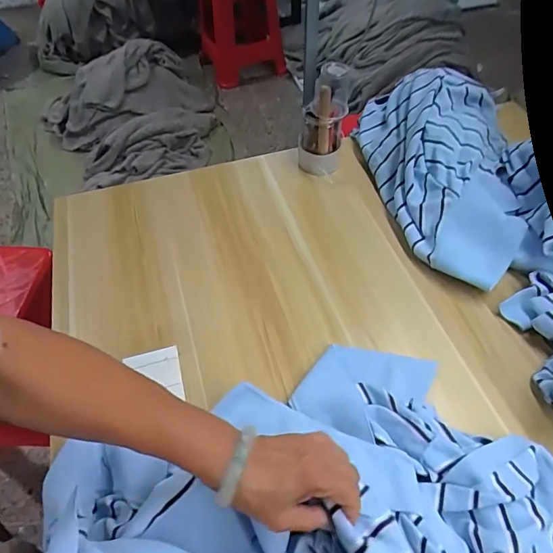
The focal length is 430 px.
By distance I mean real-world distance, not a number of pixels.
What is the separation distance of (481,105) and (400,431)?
0.616 m

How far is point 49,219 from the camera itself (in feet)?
5.782

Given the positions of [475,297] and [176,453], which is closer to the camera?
[176,453]

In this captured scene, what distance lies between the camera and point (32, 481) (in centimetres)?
118.2

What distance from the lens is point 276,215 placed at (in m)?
0.789

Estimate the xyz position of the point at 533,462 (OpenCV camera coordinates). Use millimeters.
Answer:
(280, 202, 466)

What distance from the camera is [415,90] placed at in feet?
2.597

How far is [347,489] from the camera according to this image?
354 mm

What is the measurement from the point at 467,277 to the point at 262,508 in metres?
0.473

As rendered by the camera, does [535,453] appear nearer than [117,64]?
Yes

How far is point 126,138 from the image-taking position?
1.834 meters

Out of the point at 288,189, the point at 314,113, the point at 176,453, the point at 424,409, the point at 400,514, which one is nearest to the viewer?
the point at 176,453

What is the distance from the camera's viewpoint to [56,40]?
7.608ft

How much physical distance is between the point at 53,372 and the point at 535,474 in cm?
48.7

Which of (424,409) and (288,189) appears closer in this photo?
(424,409)

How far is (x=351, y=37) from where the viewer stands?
2019 mm

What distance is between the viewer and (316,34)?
2.182 metres

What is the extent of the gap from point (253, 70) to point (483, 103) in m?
1.941

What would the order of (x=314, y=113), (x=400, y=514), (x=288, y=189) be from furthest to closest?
1. (x=288, y=189)
2. (x=314, y=113)
3. (x=400, y=514)

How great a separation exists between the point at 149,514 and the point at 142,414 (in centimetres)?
14.2

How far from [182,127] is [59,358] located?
1.829m

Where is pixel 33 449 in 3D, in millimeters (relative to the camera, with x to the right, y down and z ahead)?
(-680, 485, 1200)

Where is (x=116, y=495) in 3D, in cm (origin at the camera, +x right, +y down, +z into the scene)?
(-17.6, 24.1, 47.2)
